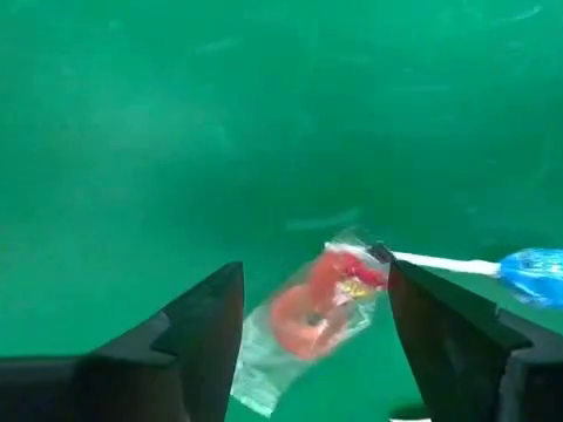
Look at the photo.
**Straight-line distance, the surface at 336,270 to the surface at 296,102? Roughly is fine. Write numbers in words.**
Six centimetres.

**What is the distance between the surface at 272,326 and the surface at 336,178, measured point to point? Roughly is fine. Write numbers in words.**
Six centimetres.

**How far off is the surface at 296,102 from whoever took this picture? Roughly is fine. Write numbers in words.**
Twelve centimetres.

